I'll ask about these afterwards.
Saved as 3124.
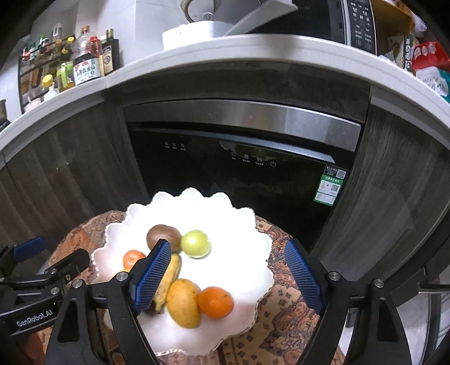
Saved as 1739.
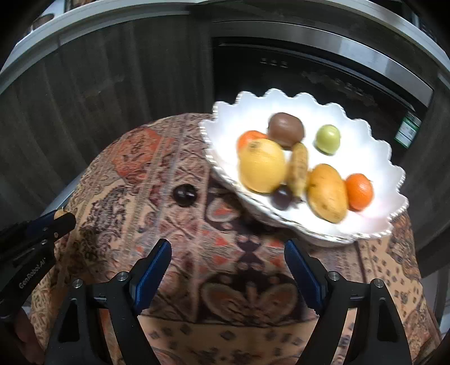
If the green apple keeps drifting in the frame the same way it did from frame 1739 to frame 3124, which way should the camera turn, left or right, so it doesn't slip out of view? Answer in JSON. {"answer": "left"}
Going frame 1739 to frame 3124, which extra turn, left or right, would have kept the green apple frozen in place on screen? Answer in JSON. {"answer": "left"}
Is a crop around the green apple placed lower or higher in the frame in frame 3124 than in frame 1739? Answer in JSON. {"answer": "lower"}
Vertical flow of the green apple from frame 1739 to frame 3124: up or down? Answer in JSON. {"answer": "down"}
